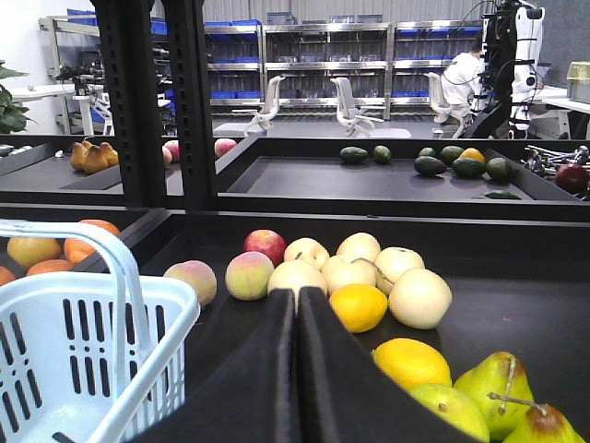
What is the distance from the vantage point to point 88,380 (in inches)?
18.79

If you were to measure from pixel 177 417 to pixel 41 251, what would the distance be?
836 millimetres

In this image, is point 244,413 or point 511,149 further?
point 511,149

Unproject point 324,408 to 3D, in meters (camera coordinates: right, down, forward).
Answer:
(0.005, 0.030, 0.068)

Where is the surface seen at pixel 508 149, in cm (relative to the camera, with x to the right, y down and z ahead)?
(71.8, -19.5, 152.2)

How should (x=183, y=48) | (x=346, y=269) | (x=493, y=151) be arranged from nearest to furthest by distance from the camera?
(x=346, y=269)
(x=183, y=48)
(x=493, y=151)

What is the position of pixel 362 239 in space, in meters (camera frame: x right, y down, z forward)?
(0.115, 0.052, 0.745)

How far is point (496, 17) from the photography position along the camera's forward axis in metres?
2.266

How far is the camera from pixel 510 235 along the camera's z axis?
2.669ft

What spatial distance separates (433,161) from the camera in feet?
4.425

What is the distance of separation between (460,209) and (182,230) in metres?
0.552

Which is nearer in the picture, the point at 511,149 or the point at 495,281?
the point at 495,281

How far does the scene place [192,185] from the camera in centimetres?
90.1

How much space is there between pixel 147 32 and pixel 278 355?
3.029ft

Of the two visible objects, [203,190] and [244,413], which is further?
[203,190]

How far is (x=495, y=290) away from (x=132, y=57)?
2.515ft

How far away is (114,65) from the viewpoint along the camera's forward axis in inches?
33.65

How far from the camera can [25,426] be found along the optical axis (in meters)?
0.443

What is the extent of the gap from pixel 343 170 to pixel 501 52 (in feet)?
4.426

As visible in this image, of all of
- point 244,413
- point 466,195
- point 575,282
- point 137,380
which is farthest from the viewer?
point 466,195

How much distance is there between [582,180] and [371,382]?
1.269m

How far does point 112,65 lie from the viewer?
2.804ft

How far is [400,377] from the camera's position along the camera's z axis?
467 mm
